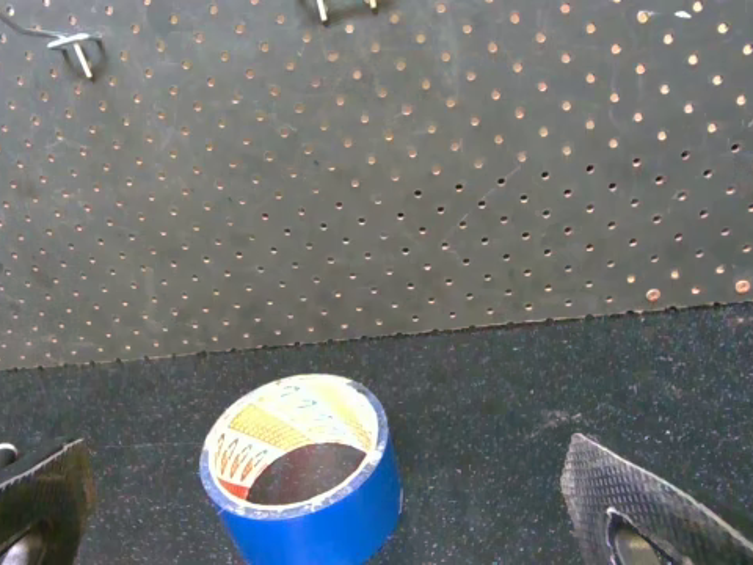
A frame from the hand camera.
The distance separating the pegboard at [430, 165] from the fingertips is 10 inches.
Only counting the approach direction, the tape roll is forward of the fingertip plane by 5 inches.
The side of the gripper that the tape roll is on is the left.
